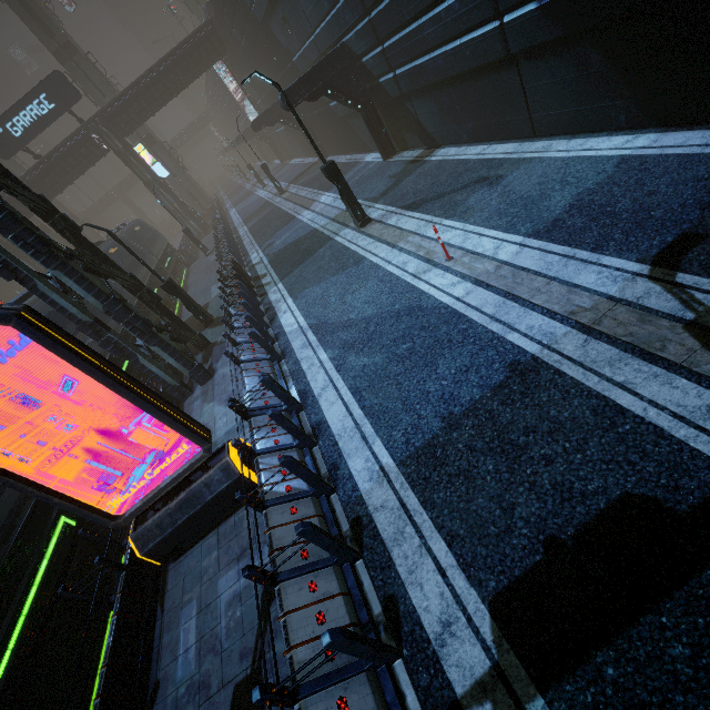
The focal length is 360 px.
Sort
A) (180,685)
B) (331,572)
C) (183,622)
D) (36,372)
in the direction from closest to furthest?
(331,572)
(180,685)
(183,622)
(36,372)

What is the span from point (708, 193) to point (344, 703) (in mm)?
8798

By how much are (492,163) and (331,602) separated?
12.1 metres

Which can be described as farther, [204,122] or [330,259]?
[204,122]

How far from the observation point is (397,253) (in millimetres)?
10539

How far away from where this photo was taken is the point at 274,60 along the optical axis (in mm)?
24094

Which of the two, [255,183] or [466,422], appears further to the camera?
[255,183]

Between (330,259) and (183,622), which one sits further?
(330,259)

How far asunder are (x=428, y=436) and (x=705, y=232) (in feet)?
17.1

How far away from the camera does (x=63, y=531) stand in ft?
23.6

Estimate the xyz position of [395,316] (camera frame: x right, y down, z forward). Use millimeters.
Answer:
(958, -905, 8398)

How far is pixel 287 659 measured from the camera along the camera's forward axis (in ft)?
12.7

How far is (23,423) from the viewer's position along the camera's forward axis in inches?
416

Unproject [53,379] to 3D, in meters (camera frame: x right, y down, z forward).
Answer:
(-8.77, 0.73, 10.34)

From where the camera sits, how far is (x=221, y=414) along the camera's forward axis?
32.5 feet

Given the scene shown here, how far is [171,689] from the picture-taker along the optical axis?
523cm

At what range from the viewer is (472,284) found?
7.68 m

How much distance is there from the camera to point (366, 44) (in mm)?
13906

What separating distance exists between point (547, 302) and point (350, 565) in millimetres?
5236

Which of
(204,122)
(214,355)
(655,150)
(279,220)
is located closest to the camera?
(655,150)

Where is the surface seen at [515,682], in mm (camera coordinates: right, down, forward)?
(1511, 3090, 3346)

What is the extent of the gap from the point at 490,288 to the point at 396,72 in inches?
451

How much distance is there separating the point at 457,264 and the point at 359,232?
6036 mm
